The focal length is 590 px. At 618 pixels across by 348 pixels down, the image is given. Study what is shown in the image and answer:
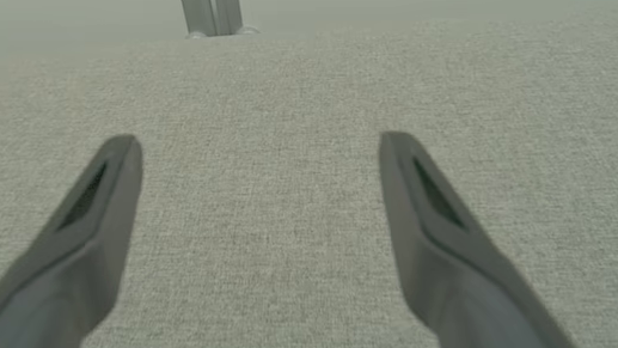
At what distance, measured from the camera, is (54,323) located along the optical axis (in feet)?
0.237

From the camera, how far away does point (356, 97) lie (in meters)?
0.351

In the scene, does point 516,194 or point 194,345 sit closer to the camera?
point 194,345

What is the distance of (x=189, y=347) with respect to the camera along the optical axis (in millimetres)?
226

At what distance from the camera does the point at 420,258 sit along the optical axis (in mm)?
89

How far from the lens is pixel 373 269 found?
0.819ft

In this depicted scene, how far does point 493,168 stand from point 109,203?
9.27 inches

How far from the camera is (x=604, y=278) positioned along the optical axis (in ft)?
0.794

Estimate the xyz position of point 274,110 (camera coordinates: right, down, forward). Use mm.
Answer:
(-20, -37, 346)

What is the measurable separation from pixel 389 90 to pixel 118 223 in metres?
0.282

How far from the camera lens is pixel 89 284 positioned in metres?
0.082

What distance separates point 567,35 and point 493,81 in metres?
0.090

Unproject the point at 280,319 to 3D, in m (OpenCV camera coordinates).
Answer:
(-0.012, 0.055, 0.234)

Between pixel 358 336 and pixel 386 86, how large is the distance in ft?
0.574

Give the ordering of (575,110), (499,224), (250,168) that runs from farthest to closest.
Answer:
(575,110)
(250,168)
(499,224)

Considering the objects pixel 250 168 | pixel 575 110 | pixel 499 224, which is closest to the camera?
pixel 499 224

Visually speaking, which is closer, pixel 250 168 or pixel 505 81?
pixel 250 168

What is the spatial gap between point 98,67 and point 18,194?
0.488 ft

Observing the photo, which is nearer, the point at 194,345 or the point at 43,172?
the point at 194,345

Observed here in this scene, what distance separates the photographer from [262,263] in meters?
0.254

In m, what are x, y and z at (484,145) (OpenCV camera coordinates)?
(0.087, -0.015, 0.307)

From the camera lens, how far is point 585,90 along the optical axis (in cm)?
34.4

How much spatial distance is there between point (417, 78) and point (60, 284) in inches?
12.45
